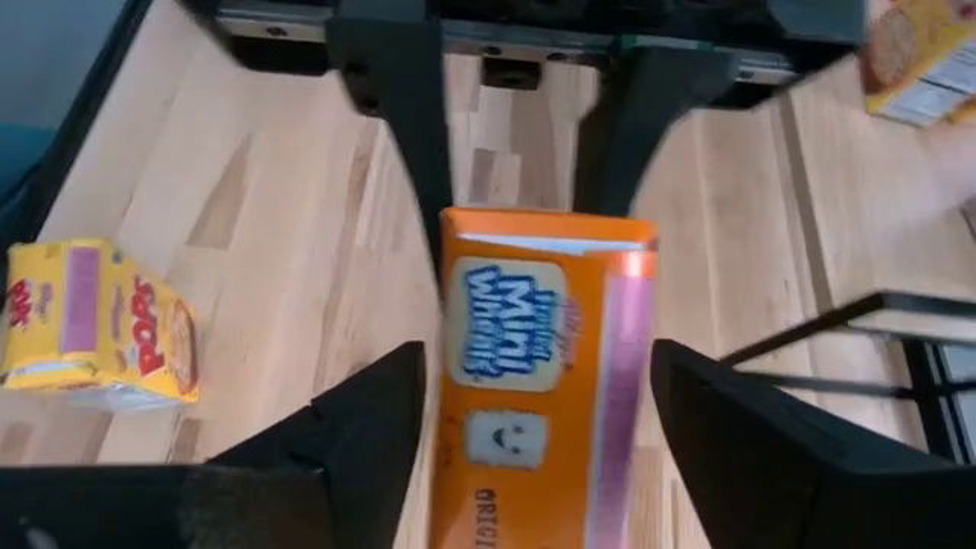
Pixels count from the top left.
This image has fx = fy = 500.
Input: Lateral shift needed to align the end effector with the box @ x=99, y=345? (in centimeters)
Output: Left 20.4 centimeters.
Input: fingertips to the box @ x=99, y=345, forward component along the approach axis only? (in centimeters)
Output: 11.4 centimeters.
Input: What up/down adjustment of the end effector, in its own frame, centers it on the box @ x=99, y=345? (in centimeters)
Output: Down 6.0 centimeters.
